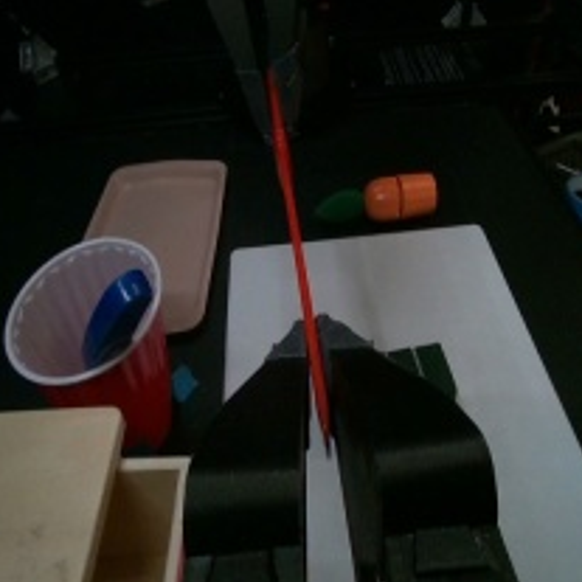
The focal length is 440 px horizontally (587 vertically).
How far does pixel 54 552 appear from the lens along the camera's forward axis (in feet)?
0.610

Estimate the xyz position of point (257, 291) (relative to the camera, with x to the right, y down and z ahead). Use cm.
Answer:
(-3.0, 0.0, 39.0)

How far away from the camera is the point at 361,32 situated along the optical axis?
65.2 cm

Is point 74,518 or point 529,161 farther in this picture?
point 529,161

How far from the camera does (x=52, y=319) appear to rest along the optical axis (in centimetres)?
29.3

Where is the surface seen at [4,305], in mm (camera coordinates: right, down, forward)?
(-266, 9, 411)

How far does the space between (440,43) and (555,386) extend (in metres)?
0.465

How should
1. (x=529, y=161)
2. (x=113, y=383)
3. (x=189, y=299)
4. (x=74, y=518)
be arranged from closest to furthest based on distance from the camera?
(x=74, y=518), (x=113, y=383), (x=189, y=299), (x=529, y=161)

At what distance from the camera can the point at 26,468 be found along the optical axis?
21.0 cm

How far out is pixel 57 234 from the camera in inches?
18.37

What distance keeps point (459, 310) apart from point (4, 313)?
16.03 inches

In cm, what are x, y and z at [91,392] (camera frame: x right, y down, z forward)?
(-11.3, 4.3, 25.1)

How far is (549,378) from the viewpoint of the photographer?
0.320 metres

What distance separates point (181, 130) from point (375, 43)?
308 millimetres

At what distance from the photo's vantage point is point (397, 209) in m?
0.424

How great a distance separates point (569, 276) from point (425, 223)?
5.25 inches

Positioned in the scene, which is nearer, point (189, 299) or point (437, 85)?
point (189, 299)

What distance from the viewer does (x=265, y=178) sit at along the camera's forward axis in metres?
0.491

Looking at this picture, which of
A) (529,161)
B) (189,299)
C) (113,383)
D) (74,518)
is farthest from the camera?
(529,161)

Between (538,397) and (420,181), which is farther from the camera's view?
(420,181)

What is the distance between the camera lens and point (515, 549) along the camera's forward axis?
0.837 ft

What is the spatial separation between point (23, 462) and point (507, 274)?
1.221ft

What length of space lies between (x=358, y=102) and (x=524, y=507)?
439 millimetres
